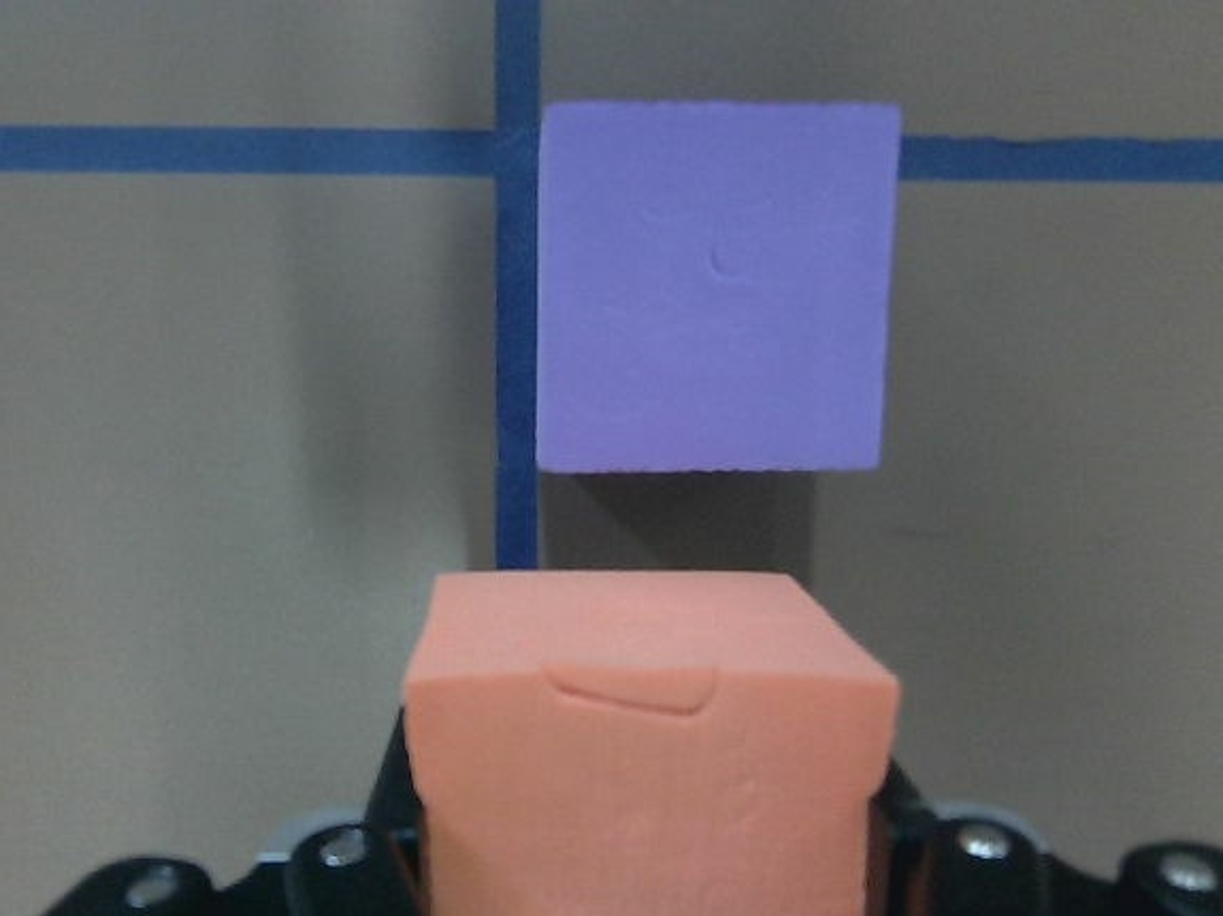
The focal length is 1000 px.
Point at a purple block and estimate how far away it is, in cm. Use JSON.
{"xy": [719, 233], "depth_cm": 16.4}
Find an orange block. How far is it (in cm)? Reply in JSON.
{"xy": [648, 750], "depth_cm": 12.2}
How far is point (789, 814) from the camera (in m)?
0.123
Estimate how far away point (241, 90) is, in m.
0.218
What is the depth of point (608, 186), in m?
0.162
